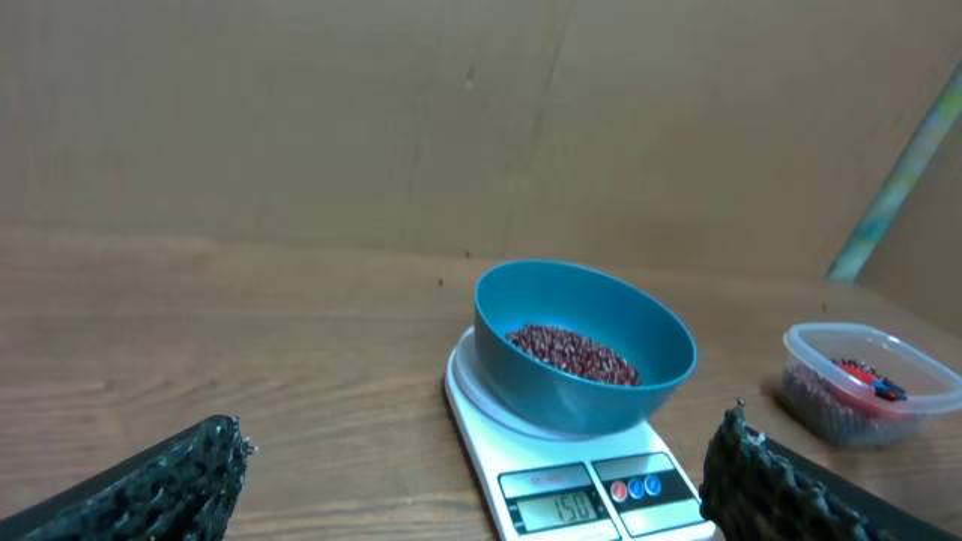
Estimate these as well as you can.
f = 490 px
| the bowl at pixel (556,293) lateral displacement from the gripper axis (centimetres) | right by 7 |
| pre-approach fingertip alignment for the white scale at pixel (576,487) (centimetres) | right by 6, then down by 20 |
| depth of the white scale (centimetres) | 32 |
| the bowl at pixel (556,293) distance along gripper axis (centimetres) | 32 |
